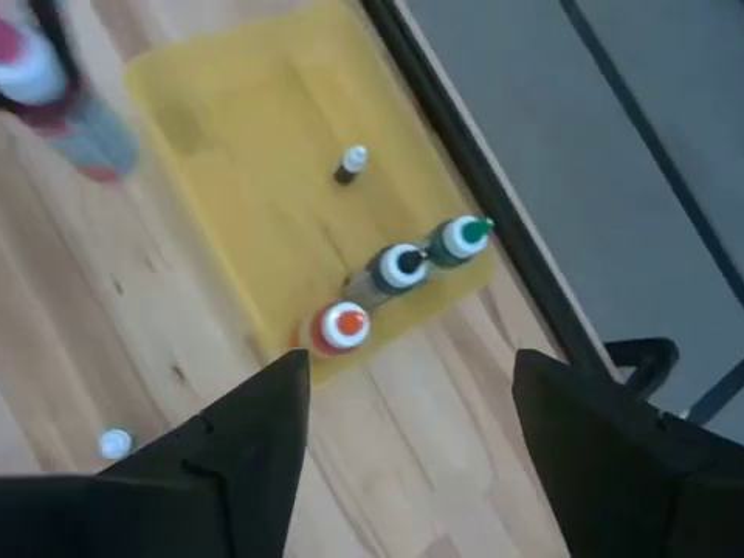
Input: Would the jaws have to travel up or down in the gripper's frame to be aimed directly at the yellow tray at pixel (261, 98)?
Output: It's up in the gripper's frame.
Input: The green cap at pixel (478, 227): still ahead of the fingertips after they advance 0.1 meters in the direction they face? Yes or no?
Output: yes
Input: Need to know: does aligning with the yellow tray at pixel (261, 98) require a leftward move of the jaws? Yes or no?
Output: yes
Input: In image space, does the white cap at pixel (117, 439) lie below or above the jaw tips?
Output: In the image, the white cap at pixel (117, 439) is below the jaw tips.
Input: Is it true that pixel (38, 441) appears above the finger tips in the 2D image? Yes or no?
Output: No.
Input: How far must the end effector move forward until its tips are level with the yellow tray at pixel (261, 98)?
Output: 360 millimeters from the fingertips.
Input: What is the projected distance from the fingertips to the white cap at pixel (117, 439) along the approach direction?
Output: Something like 161 millimeters.
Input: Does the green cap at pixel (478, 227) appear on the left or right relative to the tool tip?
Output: That's right.
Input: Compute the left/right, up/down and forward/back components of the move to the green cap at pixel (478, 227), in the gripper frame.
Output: Shift 67 millimeters to the right, 30 millimeters down and 237 millimeters forward.
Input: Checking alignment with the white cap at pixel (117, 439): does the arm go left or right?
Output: My answer: left.
